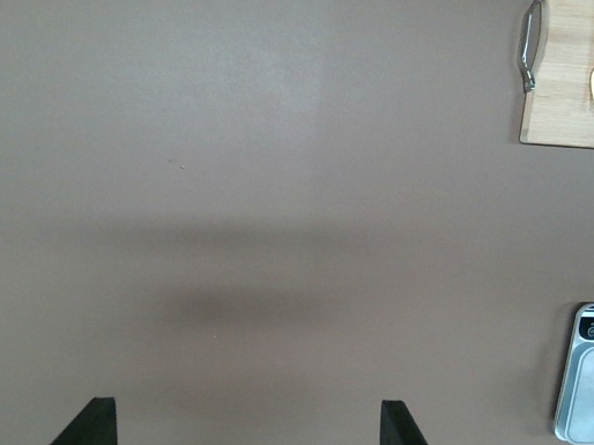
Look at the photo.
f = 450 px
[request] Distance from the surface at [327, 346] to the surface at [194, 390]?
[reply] The straight-line distance between the surface at [194, 390] and the surface at [327, 346] is 7.1 in.
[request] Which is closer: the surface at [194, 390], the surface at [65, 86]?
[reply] Checking the surface at [194, 390] against the surface at [65, 86], the one with less depth is the surface at [65, 86].
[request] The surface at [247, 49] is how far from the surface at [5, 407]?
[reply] Going straight from the surface at [5, 407] to the surface at [247, 49] covers 20.9 in.
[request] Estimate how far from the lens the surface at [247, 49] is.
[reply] The camera is separated from the surface at [247, 49] by 19.7 in.
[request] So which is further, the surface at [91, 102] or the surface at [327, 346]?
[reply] When the surface at [91, 102] and the surface at [327, 346] are compared by camera distance, the farther is the surface at [327, 346].
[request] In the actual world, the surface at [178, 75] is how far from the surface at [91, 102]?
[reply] From the surface at [178, 75] to the surface at [91, 102] it is 4.0 in.
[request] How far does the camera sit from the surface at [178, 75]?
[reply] The surface at [178, 75] has a depth from the camera of 19.6 in.
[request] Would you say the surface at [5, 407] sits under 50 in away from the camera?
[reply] yes
